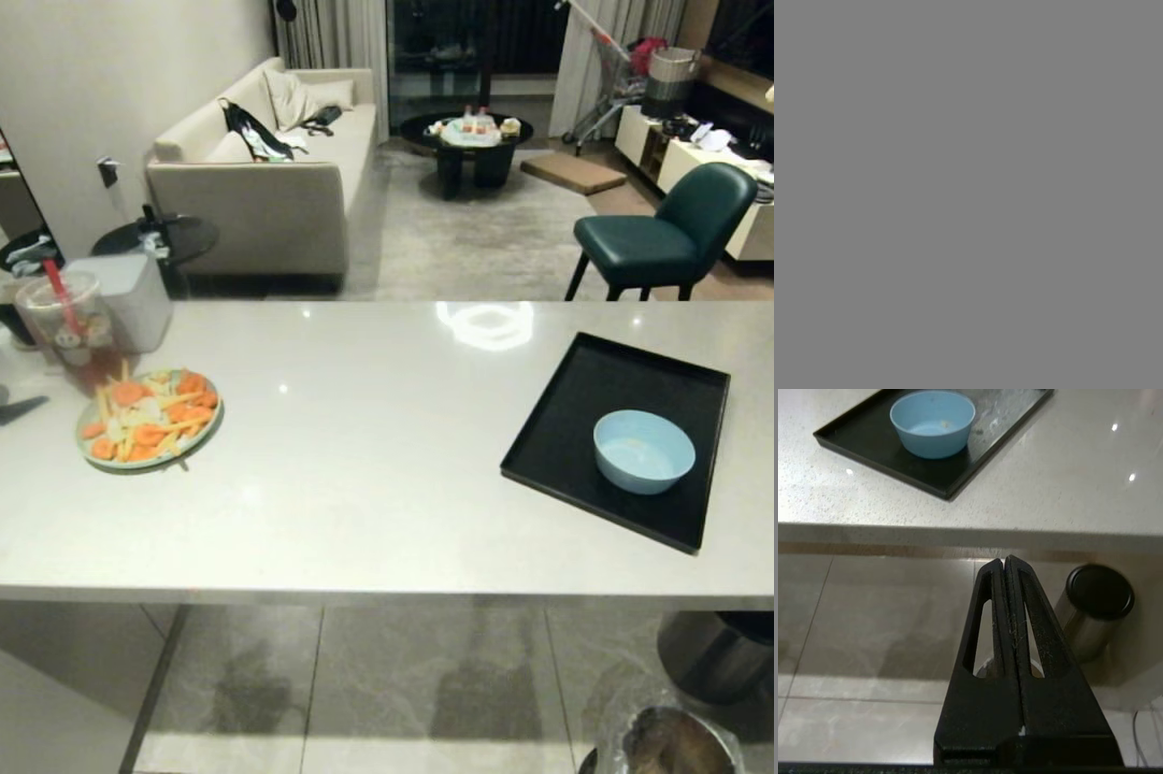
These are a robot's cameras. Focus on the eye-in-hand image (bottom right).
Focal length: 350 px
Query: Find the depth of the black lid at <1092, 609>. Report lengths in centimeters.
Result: 99.1 cm
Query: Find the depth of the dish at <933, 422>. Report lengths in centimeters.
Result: 55.7 cm
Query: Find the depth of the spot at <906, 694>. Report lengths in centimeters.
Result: 116.1 cm
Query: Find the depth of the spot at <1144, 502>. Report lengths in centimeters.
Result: 47.5 cm
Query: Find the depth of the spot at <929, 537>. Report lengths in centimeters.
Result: 45.1 cm
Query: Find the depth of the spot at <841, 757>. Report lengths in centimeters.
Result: 103.5 cm
